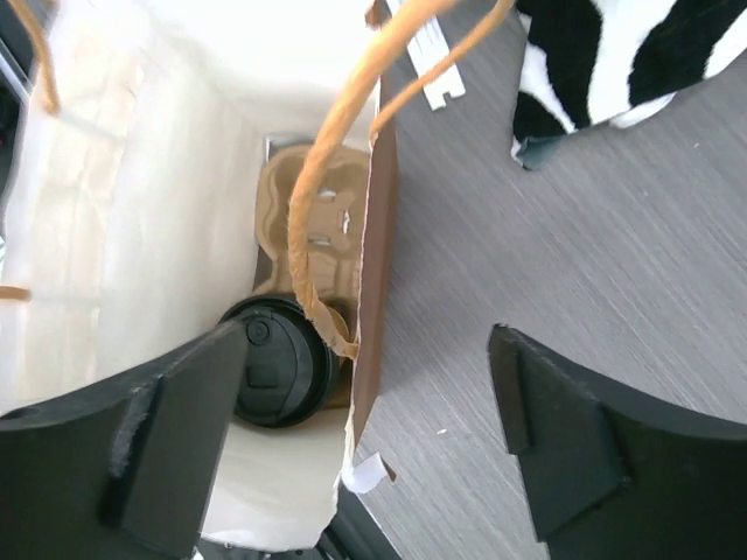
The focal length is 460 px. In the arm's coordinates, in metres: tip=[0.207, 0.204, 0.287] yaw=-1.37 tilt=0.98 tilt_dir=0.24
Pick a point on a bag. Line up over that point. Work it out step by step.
Bag: at (144, 226)
Spot straight below the gripper: (390, 331)
Offset right in the picture ≈ -0.122 m
Offset up in the picture ≈ 0.053 m
Picture right, in the arm's axes = (cos(yaw), sin(yaw)) = (cos(-1.37), sin(-1.37)) = (0.199, -0.980)
Picture up, in the arm's axes = (-sin(yaw), cos(yaw)) = (0.980, 0.199)
Move = offset right × picture right + offset up × picture up = -0.122 × (0.199, -0.980) + 0.053 × (0.980, 0.199) = (0.028, 0.130) m
Goal = tip + move = (0.207, 0.204) + (0.028, 0.130) = (0.235, 0.334) m
Length of the move = √(0.028² + 0.130²) = 0.133 m
Already lined up (within 0.02 m)? 0.133 ≥ 0.02, so no
